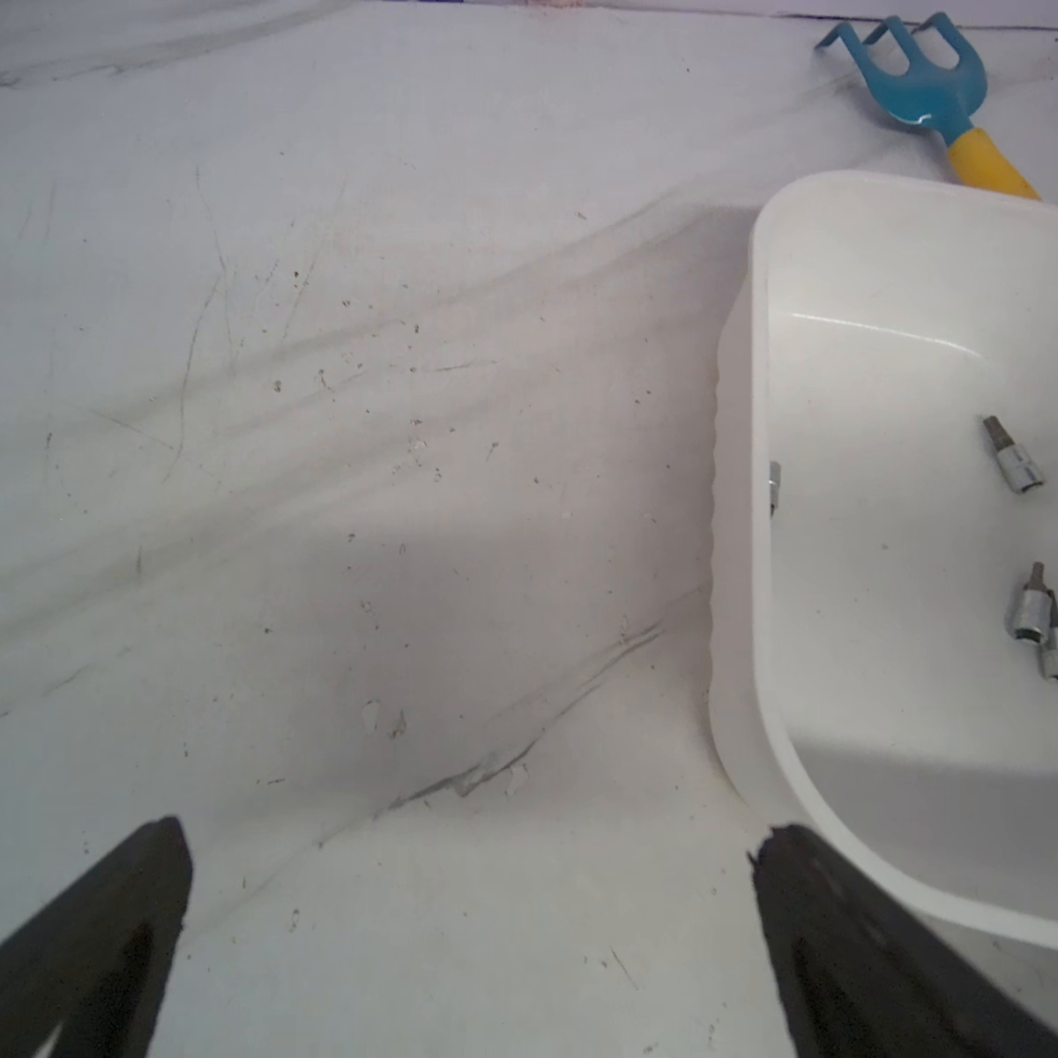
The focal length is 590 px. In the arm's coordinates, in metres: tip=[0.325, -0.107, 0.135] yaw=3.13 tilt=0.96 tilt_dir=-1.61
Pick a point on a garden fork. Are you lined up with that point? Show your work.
Garden fork: pixel (932, 97)
Spot straight below the gripper: (468, 857)
Gap right in the picture ≈ 0.256 m
Gap up in the picture ≈ 0.353 m
Picture right, in the arm's axes = (cos(yaw), sin(yaw)) = (cos(3.13), sin(3.13)) = (-1.000, 0.012)
Picture up, in the arm's axes = (-sin(yaw), cos(yaw)) = (-0.012, -1.000)
Move = gap right * picture right + gap up * picture up = 0.256 * (-1.000, 0.012) + 0.353 * (-0.012, -1.000) = (-0.260, -0.350) m
Target = tip + move = (0.325, -0.107) + (-0.260, -0.350) = (0.065, -0.457) m
Distance to move = sqrt((-0.260)^2 + (-0.350)^2) = 0.436 m
Lined up (within 0.02 m)? 0.436 >= 0.02, so no
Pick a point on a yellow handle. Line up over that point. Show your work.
Yellow handle: pixel (985, 170)
Spot straight below the gripper: (468, 857)
Gap right in the picture ≈ 0.269 m
Gap up in the picture ≈ 0.299 m
Picture right, in the arm's axes = (cos(yaw), sin(yaw)) = (cos(3.13), sin(3.13)) = (-1.000, 0.012)
Picture up, in the arm's axes = (-sin(yaw), cos(yaw)) = (-0.012, -1.000)
Move = gap right * picture right + gap up * picture up = 0.269 * (-1.000, 0.012) + 0.299 * (-0.012, -1.000) = (-0.273, -0.296) m
Target = tip + move = (0.325, -0.107) + (-0.273, -0.296) = (0.052, -0.403) m
Distance to move = sqrt((-0.273)^2 + (-0.296)^2) = 0.403 m
Lined up before moving (within 0.02 m)? 0.403 >= 0.02, so no
